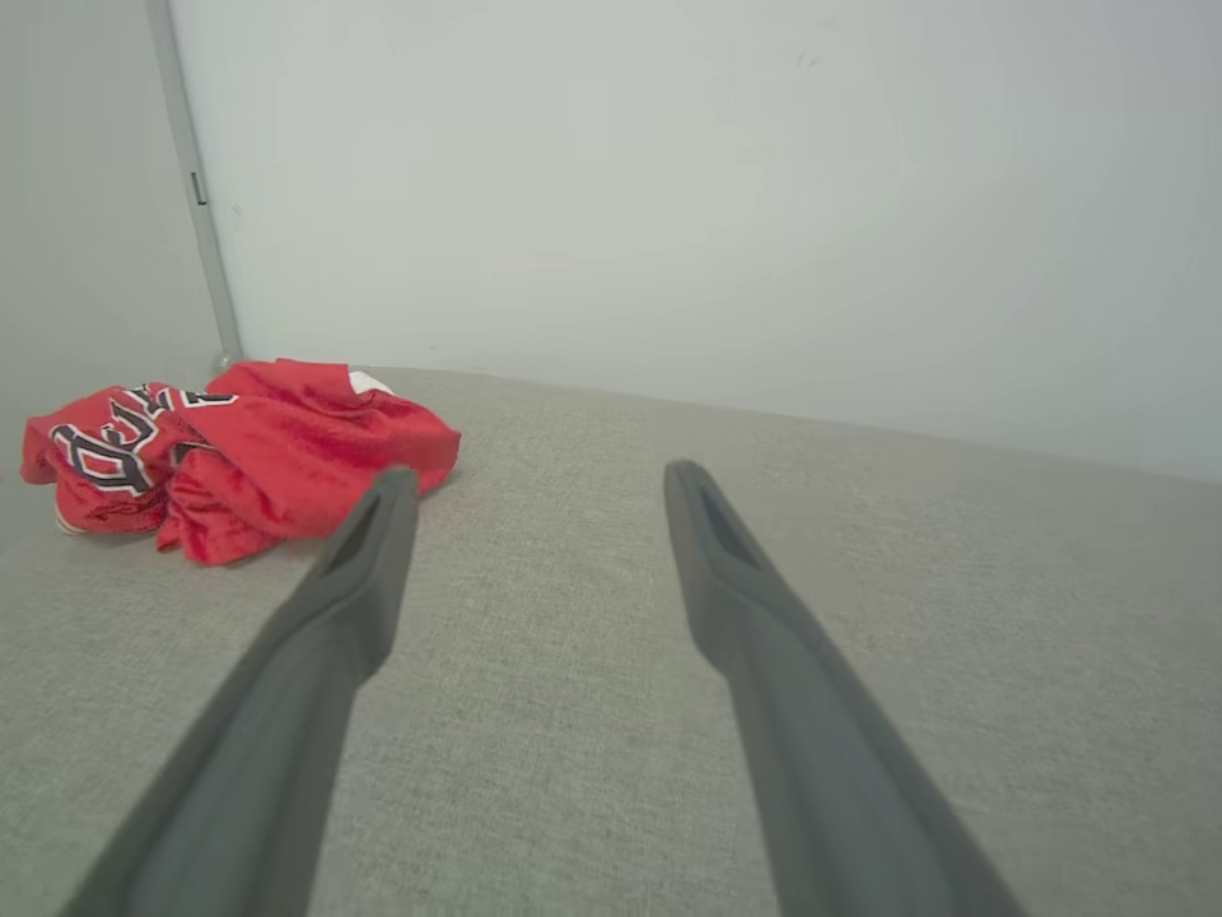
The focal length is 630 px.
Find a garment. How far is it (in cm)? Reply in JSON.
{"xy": [236, 466], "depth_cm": 28.8}
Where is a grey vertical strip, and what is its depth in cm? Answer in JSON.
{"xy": [196, 186], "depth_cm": 71.4}
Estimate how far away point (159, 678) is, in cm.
24.4
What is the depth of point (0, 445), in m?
0.546
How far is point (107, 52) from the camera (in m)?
0.580
